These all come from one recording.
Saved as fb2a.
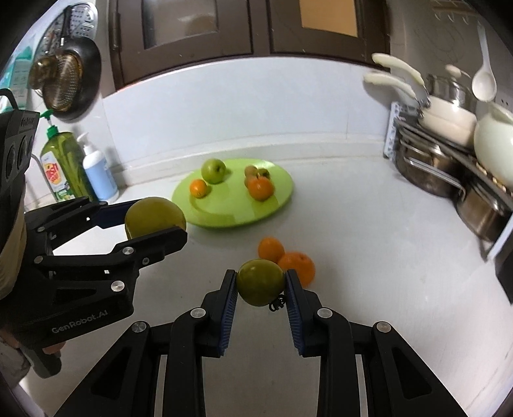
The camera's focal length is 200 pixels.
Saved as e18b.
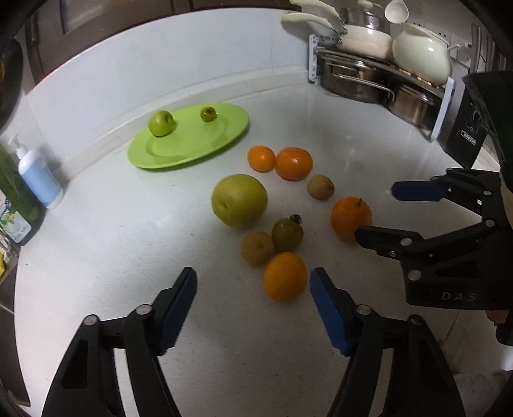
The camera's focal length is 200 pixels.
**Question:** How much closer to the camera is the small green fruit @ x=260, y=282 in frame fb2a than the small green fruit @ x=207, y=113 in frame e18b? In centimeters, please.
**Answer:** 23.3 cm

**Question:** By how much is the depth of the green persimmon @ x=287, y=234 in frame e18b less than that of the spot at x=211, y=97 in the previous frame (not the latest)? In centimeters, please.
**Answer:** 22.2 cm

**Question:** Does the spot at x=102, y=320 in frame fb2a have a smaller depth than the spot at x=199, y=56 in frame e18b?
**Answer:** yes

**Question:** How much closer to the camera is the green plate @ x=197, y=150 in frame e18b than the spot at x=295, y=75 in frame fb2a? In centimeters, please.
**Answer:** 8.7 cm

